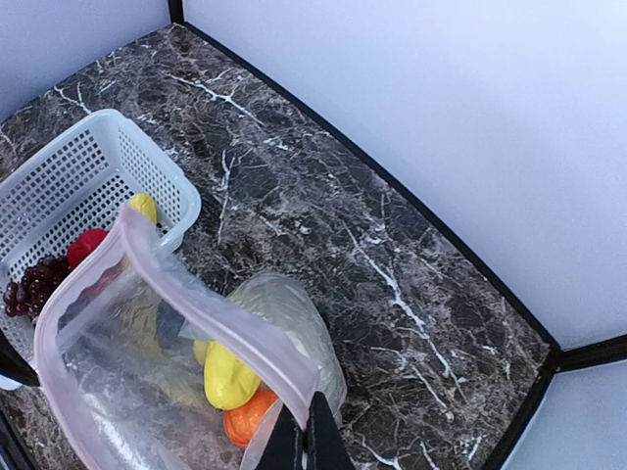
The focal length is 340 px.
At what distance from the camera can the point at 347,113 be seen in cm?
56.5

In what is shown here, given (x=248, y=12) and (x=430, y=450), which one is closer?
(x=430, y=450)

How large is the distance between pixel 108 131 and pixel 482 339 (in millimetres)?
648

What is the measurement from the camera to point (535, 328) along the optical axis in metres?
0.490

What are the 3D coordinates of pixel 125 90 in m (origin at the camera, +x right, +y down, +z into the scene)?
(-0.365, -0.297, 0.578)

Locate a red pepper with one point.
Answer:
[86,246]

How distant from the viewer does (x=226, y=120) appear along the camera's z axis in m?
0.567

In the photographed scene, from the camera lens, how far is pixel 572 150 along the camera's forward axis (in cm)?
30.7

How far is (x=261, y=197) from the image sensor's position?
19.95 inches

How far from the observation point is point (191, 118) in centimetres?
56.0

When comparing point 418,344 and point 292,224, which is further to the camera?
point 292,224

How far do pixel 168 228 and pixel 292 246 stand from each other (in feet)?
0.599

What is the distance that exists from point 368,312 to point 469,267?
19.5 cm

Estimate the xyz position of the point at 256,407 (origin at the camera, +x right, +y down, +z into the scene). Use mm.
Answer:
(-32, 113, 199)

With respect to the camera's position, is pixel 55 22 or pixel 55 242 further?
pixel 55 22

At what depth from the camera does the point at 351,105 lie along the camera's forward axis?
548 mm

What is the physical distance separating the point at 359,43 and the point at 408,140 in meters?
0.172

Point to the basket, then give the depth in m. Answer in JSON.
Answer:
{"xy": [89, 176], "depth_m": 0.441}

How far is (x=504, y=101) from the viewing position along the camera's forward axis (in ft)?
1.128
